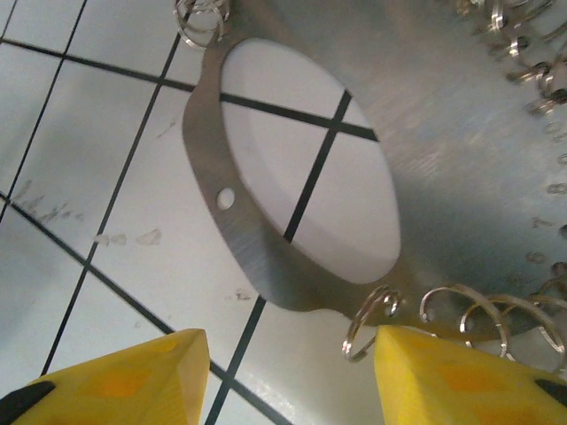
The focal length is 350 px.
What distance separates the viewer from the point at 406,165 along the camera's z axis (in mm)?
111

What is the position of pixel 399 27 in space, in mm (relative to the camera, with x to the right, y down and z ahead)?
(40, -65, 119)

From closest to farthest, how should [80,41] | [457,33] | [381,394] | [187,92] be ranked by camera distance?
[381,394]
[457,33]
[187,92]
[80,41]

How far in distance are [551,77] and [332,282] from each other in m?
0.086

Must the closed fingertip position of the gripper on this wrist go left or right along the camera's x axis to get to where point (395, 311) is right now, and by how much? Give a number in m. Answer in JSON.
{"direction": "right", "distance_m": 0.032}

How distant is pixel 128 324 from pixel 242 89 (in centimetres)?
11.5

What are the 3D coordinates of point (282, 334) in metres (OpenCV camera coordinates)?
(0.000, 0.041, 0.121)

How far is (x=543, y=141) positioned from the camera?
9.4cm

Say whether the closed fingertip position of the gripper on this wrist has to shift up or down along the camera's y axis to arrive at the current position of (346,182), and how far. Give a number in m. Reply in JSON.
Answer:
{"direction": "up", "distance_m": 0.046}

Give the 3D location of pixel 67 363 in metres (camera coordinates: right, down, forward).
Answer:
(-0.106, 0.073, 0.171)

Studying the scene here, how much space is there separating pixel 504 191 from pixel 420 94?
0.132 ft

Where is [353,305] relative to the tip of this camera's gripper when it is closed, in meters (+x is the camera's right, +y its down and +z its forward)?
(0.020, -0.006, 0.018)

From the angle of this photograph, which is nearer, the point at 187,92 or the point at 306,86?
the point at 306,86

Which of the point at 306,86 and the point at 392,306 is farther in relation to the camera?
the point at 306,86

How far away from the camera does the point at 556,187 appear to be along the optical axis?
0.091 metres

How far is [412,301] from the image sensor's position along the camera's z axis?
103mm

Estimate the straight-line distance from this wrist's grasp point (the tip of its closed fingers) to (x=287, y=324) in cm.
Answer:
2.8

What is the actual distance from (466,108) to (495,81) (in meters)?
0.011

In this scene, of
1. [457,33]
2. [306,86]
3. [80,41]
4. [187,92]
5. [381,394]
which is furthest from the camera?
[80,41]

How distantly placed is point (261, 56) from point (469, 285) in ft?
0.383

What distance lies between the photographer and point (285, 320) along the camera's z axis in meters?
0.121

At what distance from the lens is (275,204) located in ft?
0.429

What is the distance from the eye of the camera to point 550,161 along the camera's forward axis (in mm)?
93

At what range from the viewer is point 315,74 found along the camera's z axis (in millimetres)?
132

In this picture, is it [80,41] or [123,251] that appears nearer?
[123,251]

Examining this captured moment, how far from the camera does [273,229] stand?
5.10 inches

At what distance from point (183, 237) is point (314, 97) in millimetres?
78
